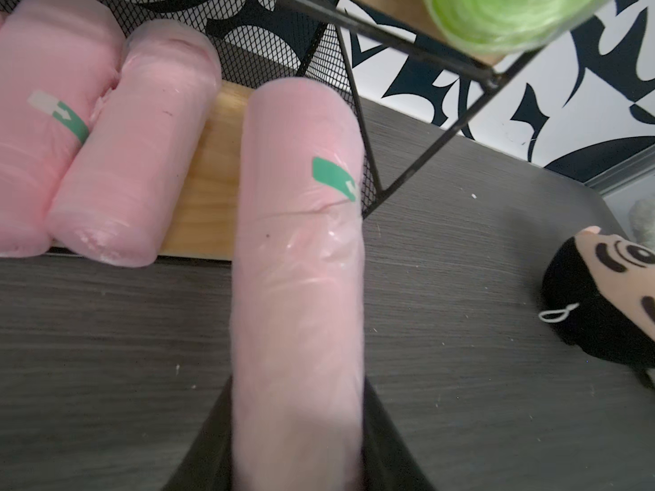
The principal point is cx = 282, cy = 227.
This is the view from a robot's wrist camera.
[request] Determine the 3D coordinates of the pink roll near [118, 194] in the camera frame, defined as x right, y down, z forward, and express them in cm.
[reply] (-7.6, -1.1, 13.1)
[request] Find the green label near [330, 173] in the camera frame (x right, y down, z forward) and report its coordinates in cm.
[reply] (1.1, -1.3, 8.8)
